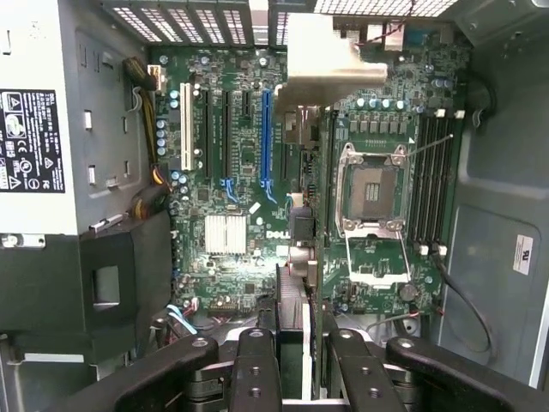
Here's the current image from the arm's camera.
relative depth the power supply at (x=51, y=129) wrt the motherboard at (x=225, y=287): -174mm
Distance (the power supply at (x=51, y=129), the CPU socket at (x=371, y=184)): 291mm
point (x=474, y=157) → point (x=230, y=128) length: 251mm
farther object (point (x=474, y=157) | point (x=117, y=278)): point (x=474, y=157)
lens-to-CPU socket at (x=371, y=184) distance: 365mm
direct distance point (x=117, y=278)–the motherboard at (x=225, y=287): 152mm
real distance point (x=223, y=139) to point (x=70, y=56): 158mm
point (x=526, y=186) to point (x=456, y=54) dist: 160mm
